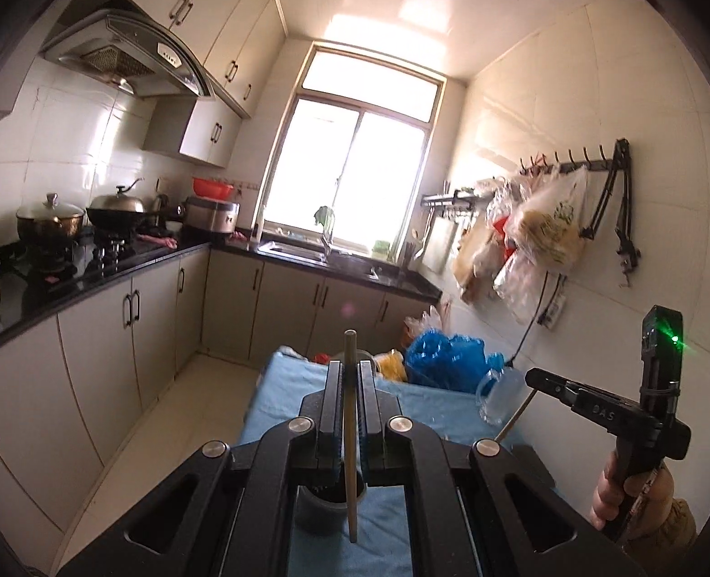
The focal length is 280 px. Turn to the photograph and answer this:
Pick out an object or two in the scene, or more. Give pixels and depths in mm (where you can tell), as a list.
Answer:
- grey cup (330, 509): 248 mm
- blue cloth (280, 402): 536 mm
- wooden chopstick (350, 429)

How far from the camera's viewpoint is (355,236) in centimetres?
223.5

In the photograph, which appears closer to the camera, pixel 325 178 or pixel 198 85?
pixel 198 85

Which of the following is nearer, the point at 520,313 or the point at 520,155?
the point at 520,313

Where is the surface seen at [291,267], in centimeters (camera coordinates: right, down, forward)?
(-36.6, -12.2, 159.2)

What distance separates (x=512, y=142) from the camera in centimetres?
114.4

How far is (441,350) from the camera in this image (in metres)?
1.006

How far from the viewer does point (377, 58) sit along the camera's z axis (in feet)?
5.888

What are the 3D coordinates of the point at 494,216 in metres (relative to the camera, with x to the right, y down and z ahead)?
(0.571, -0.297, 1.017)

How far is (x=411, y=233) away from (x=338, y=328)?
0.946 m

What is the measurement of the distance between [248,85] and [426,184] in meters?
1.552

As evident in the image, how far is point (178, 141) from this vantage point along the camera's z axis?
3.759ft

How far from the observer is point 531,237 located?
70.9 cm

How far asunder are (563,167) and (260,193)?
6.452 ft

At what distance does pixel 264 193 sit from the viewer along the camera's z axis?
2.054 meters

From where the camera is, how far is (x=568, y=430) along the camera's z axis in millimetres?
547

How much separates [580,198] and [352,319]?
54.28 inches

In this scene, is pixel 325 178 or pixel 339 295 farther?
pixel 325 178
